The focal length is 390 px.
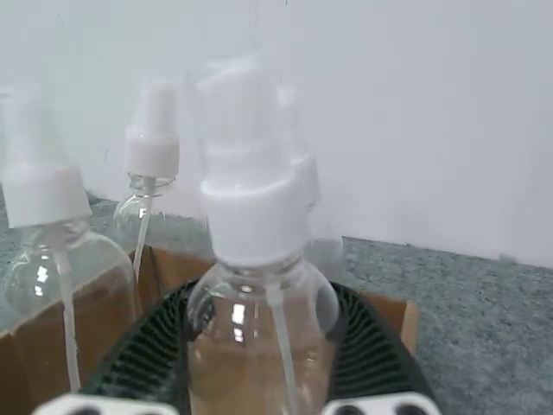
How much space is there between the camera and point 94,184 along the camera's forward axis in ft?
1.599

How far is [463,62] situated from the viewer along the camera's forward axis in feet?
0.972

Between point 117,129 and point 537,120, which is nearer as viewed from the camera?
point 537,120

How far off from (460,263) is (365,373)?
0.978 feet

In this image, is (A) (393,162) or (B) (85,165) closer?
(A) (393,162)

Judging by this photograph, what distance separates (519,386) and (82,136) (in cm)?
48.1

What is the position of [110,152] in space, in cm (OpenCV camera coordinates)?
(-20.4, -6.5, 45.7)

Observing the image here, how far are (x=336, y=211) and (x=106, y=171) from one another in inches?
11.14

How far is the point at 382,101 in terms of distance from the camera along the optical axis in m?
0.329

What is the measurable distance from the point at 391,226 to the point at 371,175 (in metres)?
0.056

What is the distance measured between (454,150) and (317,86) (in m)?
0.129

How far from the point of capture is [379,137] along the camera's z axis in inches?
13.50

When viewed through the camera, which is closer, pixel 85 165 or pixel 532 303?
pixel 532 303

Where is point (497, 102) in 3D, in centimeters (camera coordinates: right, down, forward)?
(16.4, -8.1, 30.1)

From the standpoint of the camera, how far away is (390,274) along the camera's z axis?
0.336 meters

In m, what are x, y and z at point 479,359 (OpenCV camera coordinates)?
(0.126, 0.097, 0.252)

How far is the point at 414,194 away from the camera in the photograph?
0.355m

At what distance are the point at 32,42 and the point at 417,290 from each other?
47.0 centimetres

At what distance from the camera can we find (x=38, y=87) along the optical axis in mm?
451

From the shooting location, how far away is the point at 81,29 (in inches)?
15.63

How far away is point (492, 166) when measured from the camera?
32.3 cm
